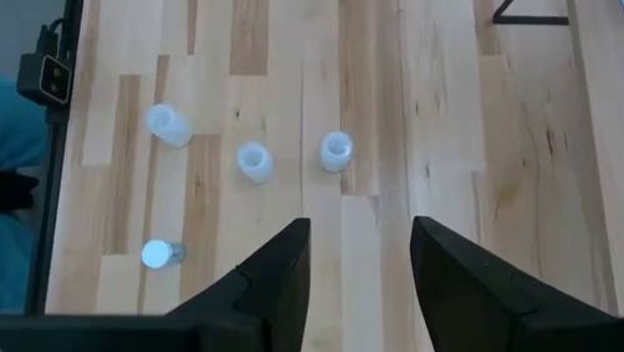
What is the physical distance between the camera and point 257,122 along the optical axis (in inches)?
19.00

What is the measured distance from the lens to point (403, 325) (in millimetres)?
441

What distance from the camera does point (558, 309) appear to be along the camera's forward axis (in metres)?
0.059

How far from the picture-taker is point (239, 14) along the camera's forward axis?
0.510m

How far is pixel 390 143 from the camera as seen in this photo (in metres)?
0.479

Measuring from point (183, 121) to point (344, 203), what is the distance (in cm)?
20.2

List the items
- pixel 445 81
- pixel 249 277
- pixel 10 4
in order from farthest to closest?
pixel 10 4, pixel 445 81, pixel 249 277

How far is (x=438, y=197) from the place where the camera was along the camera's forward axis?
46.8 cm

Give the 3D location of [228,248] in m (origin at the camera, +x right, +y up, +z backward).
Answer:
(-0.093, -0.081, -0.455)

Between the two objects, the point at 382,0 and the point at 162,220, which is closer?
the point at 162,220

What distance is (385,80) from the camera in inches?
19.46

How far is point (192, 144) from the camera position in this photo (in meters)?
0.477

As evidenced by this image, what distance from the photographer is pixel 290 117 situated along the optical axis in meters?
0.484

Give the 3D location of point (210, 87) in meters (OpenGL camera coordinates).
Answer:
(-0.122, 0.107, -0.490)

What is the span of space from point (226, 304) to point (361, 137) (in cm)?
42.9

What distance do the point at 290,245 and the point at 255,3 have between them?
493 millimetres

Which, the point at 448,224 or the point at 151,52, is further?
the point at 151,52

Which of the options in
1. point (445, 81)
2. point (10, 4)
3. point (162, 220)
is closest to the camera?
point (162, 220)

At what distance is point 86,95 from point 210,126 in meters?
0.156

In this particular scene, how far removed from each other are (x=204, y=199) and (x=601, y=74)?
1.349 ft

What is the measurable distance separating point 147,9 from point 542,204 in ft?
1.775

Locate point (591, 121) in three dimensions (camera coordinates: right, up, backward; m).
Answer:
(0.237, 0.047, -0.333)

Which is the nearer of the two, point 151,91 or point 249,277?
point 249,277
